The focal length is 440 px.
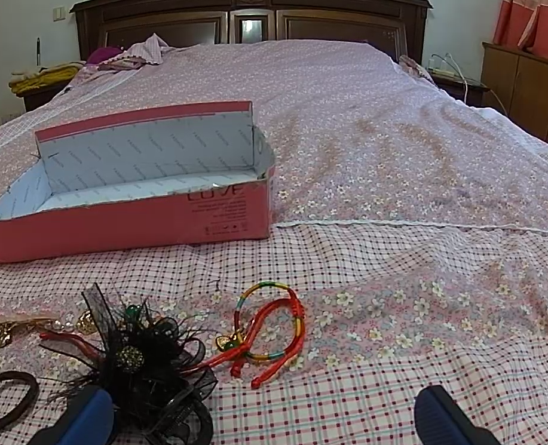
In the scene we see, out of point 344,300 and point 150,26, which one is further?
point 150,26

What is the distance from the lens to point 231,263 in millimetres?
237

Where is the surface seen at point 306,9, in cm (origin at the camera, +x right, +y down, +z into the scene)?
(13.4, -88.4, 167.1)

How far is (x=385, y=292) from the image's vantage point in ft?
0.689

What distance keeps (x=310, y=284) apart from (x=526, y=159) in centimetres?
29.6

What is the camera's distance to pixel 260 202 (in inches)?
9.68

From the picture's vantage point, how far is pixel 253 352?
0.588ft

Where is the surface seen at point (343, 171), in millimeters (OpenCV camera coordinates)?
(54, -40, 340)

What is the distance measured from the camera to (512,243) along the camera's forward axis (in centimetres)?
25.0

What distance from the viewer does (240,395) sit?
0.523 feet

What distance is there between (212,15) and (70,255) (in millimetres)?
1724

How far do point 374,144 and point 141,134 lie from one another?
0.208m

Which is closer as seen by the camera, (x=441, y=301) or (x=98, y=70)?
(x=441, y=301)

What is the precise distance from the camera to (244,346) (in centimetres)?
17.8

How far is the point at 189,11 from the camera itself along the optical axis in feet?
5.644

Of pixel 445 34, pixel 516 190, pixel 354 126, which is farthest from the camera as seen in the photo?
pixel 445 34

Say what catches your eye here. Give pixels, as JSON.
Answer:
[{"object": "black flower", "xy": [147, 365]}]

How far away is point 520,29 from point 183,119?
1.687m
